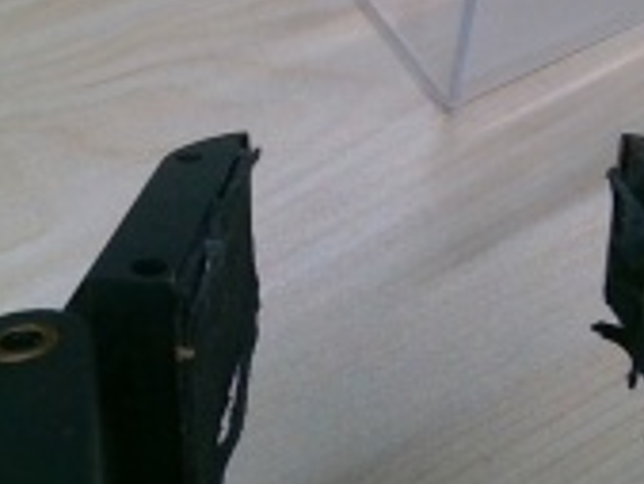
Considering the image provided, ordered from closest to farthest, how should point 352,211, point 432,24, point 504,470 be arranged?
1. point 504,470
2. point 352,211
3. point 432,24

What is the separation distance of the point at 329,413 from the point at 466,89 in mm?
74

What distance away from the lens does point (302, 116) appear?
0.594 feet

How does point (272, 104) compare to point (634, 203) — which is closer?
point (634, 203)

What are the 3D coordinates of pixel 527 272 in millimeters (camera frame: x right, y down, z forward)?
(41, 6, 162)

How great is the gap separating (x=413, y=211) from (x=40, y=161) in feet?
0.260

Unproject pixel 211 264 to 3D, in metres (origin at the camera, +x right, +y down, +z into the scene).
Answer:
(-0.011, 0.002, 0.081)

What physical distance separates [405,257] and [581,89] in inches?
2.33

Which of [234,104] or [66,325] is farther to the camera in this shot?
[234,104]

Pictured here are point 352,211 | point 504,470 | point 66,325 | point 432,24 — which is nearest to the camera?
point 66,325

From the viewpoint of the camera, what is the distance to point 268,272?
16.4 centimetres

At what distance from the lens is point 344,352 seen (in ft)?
0.512

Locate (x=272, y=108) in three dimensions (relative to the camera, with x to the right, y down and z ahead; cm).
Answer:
(-1.1, -3.0, 18.2)

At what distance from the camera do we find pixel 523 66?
18.0 centimetres

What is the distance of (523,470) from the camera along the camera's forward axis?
145mm

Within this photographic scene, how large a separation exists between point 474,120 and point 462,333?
5.0 centimetres

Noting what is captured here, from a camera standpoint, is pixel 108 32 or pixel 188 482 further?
pixel 108 32

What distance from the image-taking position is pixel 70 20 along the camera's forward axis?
0.195 metres

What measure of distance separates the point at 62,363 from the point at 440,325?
100mm

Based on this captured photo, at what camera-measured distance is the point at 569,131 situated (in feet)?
0.583

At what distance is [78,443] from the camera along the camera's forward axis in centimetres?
5.9

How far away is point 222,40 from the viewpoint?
191 millimetres
